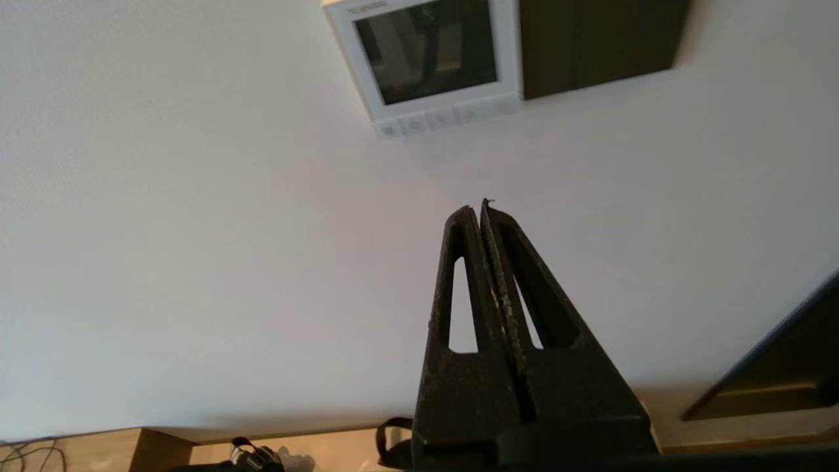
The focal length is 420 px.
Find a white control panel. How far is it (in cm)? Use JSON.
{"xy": [429, 59], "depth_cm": 24.2}
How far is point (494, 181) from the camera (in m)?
0.317
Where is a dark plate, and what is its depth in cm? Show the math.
Pixel: (596, 40)
Endpoints: (522, 49), (678, 49)
Span in the image = 678 - 522 = 156 px
Real span ≈ 9.2 cm
Distance = focal length × real span / span in the image = 420 × 9.2 / 156 = 24.8 cm
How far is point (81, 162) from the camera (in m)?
0.289
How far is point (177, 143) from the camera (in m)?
0.281
